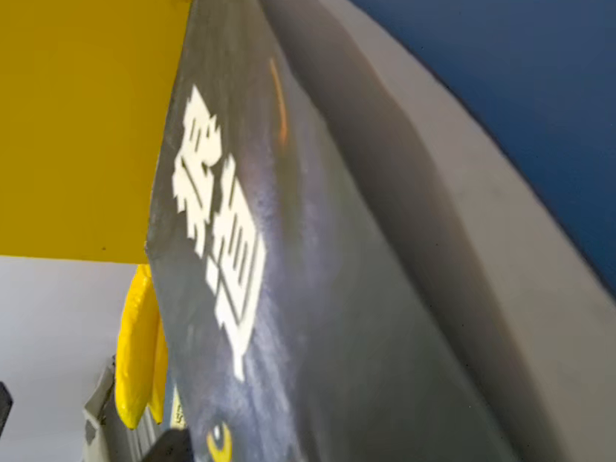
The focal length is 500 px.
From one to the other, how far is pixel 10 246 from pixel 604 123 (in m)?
0.23

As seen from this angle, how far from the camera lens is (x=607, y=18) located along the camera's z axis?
0.08 metres

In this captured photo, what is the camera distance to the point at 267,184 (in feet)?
0.37

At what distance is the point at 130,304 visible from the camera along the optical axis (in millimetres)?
565

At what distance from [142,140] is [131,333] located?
1.186ft

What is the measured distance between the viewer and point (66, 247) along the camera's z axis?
0.781 ft

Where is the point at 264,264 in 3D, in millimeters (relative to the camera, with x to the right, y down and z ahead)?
(-10, 7, 116)

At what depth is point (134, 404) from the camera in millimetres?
551

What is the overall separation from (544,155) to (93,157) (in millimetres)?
199

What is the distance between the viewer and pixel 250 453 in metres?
0.12

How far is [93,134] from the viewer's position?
226mm

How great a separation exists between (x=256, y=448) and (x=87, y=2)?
0.591 feet

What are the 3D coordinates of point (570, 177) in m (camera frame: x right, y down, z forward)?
(0.047, -0.009, 0.086)

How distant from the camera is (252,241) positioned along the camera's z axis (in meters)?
0.12

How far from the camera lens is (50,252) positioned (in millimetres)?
235

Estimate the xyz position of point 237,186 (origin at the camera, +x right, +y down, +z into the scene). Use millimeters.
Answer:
(-18, -12, 129)
